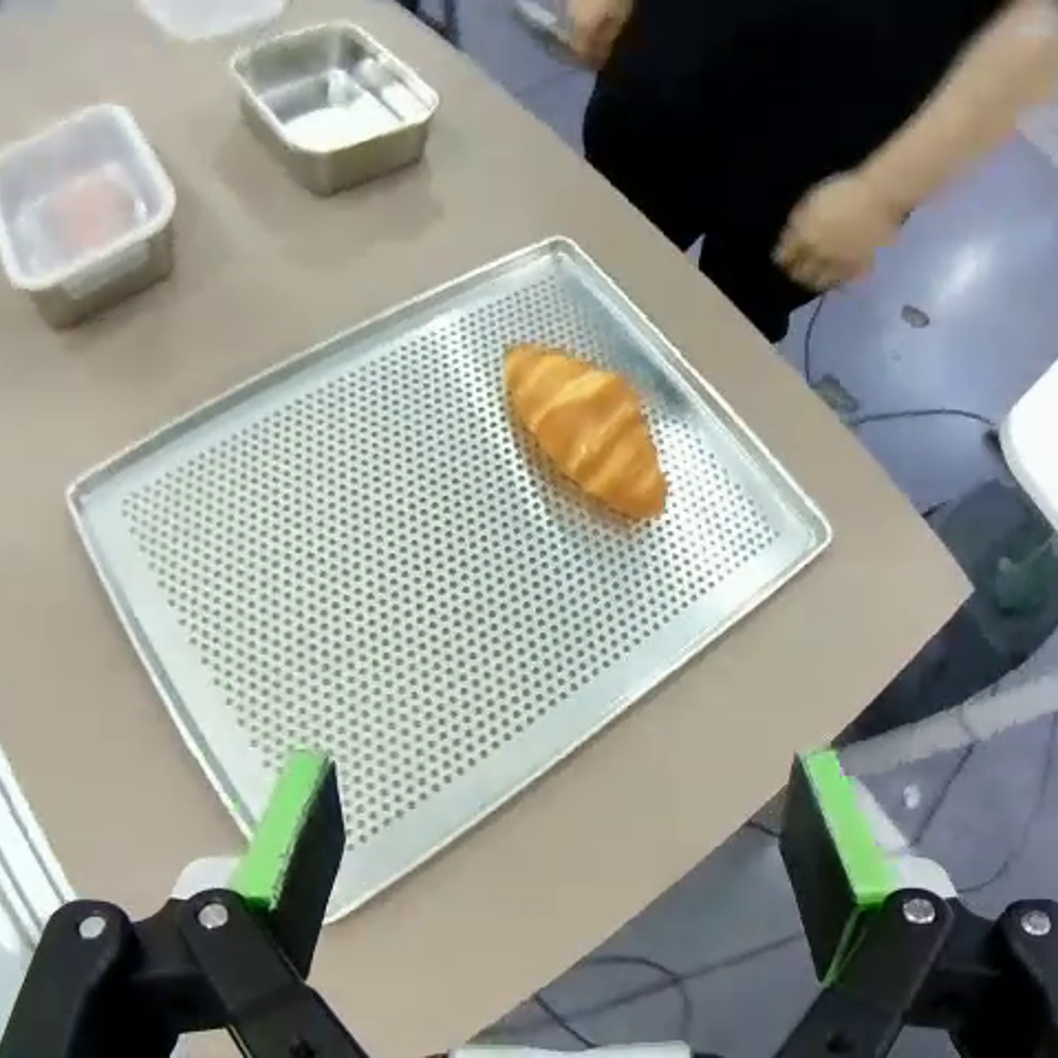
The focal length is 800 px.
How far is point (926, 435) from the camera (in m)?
1.76
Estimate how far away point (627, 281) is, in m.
0.59
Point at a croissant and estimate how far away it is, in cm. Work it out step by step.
Pixel: (580, 408)
Opposite edges: (514, 346), (665, 497)
Span in the image = sqrt((665 - 514)**2 + (497 - 346)**2) = 214 px
True span ~ 13.8 cm
Depth = focal length * true span / span in the image = 800 * 13.8 / 214 = 51.6 cm
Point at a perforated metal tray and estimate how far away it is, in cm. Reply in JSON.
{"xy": [349, 567], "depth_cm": 46.0}
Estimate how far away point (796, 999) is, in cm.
120.2
